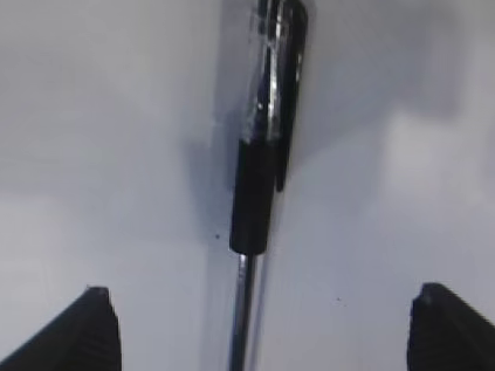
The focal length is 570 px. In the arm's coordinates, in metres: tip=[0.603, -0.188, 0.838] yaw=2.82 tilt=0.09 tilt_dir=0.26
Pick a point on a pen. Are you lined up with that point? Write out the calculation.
Pen: pixel (281, 19)
Spot straight below the gripper: (267, 226)
Gap right in the image ≈ 0.002 m
Gap up in the image ≈ 0.051 m
Image right, in the arm's axes = (cos(yaw), sin(yaw)) = (cos(2.82), sin(2.82)) = (-0.949, 0.316)
Image up, in the arm's axes = (-sin(yaw), cos(yaw)) = (-0.316, -0.949)
Move = gap right × image right + gap up × image up = 0.002 × (-0.949, 0.316) + 0.051 × (-0.316, -0.949) = (-0.018, -0.048) m
Goal = tip + move = (0.603, -0.188) + (-0.018, -0.048) = (0.585, -0.236) m
Distance to move = √((-0.018)² + (-0.048)²) = 0.051 m
Lined up (within 0.02 m)? 0.051 ≥ 0.02, so no
